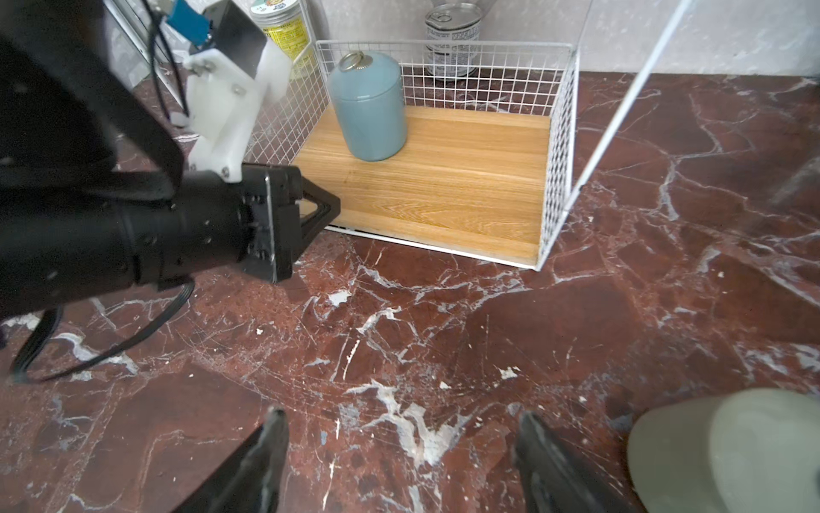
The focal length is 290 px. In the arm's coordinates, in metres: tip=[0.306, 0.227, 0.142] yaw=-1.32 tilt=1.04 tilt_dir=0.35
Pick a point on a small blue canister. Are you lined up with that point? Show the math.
Small blue canister: at (365, 77)
Where the gripper would land, going straight down: (430, 442)
Offset right in the image ≈ -0.043 m
Offset up in the image ≈ 0.273 m
Image right, in the arm's axes = (cos(yaw), sin(yaw)) = (cos(-1.32), sin(-1.32)) = (0.248, -0.969)
Image up, in the arm's axes = (-sin(yaw), cos(yaw)) = (0.969, 0.248)
Move = offset right · image right + offset up · image up = -0.043 · (0.248, -0.969) + 0.273 · (0.969, 0.248) = (0.254, 0.109) m
New position = tip + move = (0.306, 0.227) + (0.254, 0.109) = (0.560, 0.336) m
Distance to move = √(0.254² + 0.109²) = 0.276 m
Lined up (within 0.02 m)? 0.276 ≥ 0.02, so no
